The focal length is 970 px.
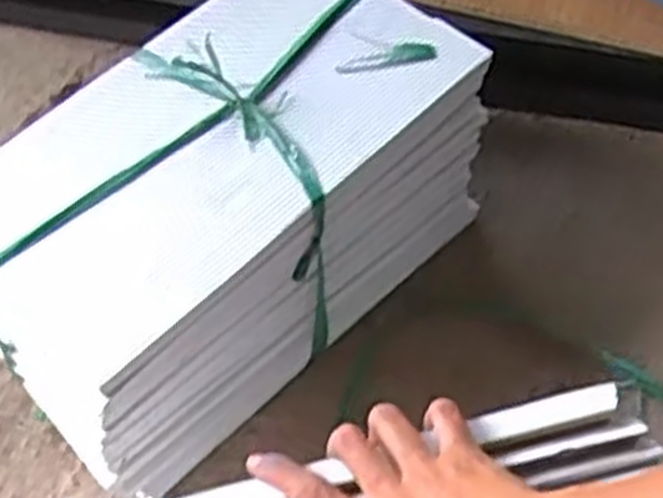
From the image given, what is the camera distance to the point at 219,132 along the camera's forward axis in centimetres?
53.0

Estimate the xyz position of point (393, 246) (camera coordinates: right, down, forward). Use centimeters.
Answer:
(4.0, -0.1, 61.5)

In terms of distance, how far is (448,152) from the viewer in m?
0.59

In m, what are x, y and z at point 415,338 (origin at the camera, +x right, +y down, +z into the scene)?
(0.054, 0.058, 0.621)

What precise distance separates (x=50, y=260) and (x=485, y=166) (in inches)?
12.93

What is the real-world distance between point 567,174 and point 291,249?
262mm

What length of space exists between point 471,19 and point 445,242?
15.8cm

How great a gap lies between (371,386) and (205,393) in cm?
12.2

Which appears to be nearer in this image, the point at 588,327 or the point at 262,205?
the point at 262,205

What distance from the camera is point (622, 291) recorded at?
25.17 inches

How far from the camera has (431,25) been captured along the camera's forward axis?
0.57m

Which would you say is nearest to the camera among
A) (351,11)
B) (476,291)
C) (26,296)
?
(26,296)

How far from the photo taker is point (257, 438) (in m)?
0.59

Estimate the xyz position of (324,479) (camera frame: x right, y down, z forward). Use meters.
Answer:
(-0.004, 0.109, 0.450)

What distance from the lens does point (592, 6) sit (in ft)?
2.15

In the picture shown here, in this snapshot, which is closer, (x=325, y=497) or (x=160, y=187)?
(x=325, y=497)

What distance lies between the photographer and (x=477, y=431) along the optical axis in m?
0.46

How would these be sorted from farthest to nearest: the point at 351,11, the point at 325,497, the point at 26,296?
1. the point at 351,11
2. the point at 26,296
3. the point at 325,497

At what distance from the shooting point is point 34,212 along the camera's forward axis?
52.3cm

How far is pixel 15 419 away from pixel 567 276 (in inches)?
14.59

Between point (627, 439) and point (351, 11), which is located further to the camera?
point (351, 11)

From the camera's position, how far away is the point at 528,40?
2.199ft

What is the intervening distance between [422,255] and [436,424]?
0.20 metres
